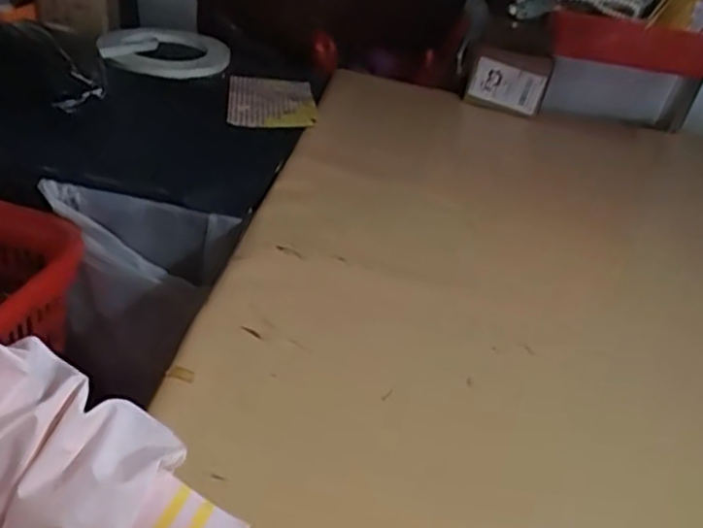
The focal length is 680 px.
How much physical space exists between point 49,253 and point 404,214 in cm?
52.0

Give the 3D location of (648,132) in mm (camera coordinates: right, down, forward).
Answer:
(592, -263, 1363)

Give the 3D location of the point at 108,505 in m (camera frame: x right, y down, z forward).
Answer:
(-0.112, 0.111, 0.315)

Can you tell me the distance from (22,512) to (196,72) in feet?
3.69

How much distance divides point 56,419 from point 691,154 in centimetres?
130.6

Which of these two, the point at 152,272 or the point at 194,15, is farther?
the point at 194,15

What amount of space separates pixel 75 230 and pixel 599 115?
1050 millimetres

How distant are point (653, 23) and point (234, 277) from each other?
0.77 m

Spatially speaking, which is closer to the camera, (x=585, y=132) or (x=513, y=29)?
(x=513, y=29)

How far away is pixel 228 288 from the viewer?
2.507 ft

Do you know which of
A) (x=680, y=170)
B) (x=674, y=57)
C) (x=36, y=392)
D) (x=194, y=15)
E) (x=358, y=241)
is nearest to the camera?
(x=36, y=392)

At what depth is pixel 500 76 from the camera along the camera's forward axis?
4.362ft

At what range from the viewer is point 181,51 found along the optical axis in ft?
4.55

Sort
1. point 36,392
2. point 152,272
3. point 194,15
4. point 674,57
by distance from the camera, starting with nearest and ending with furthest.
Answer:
point 36,392, point 152,272, point 674,57, point 194,15

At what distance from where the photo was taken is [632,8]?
1070mm

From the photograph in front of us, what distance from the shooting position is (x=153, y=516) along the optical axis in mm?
354

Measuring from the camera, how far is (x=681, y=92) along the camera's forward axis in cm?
124.7

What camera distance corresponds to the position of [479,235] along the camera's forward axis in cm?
111.1

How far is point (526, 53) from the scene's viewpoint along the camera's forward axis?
1.28m

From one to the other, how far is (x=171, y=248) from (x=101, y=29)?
693 mm

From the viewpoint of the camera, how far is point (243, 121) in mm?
1117

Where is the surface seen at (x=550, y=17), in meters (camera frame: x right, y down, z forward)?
(0.334, -0.414, 1.149)

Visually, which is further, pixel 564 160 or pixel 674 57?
pixel 564 160
